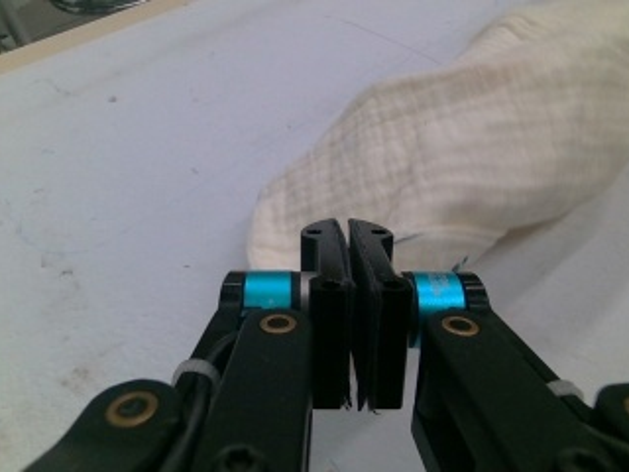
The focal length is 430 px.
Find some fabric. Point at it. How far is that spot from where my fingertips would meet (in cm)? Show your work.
Where the fingertips would meet: at (339, 260), depth: about 11.2 cm
Fabric: at (464, 152), depth: about 18.2 cm
Forward = object depth - fingertip depth = 18.2 - 11.2 = 7.0 cm
Right of the fingertips: about 6.1 cm
Down from the fingertips: about -4.2 cm
Distance = sqrt(forward^2 + right^2 + down^2) = sqrt(7.0^2 + 6.1^2 + (-4.2)^2) = 10.2 cm
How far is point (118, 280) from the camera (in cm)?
19.7
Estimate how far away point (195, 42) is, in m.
0.34
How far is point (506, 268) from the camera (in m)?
0.20
